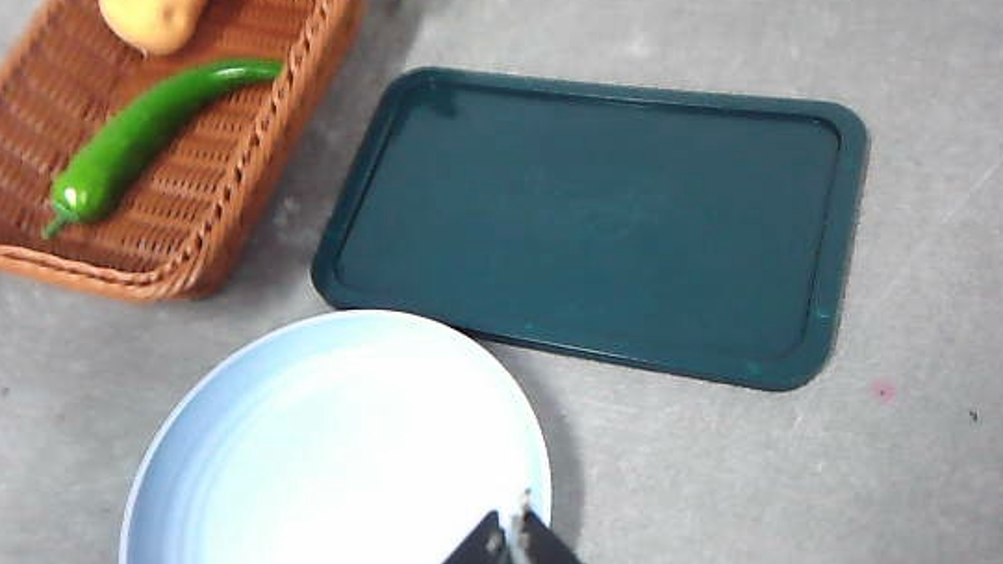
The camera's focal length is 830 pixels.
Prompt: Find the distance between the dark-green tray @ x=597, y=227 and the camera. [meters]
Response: 0.430

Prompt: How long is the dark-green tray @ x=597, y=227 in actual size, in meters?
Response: 0.270

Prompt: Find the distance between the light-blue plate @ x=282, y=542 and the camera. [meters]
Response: 0.394

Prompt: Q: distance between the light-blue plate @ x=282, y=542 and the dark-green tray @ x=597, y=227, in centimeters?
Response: 22.0

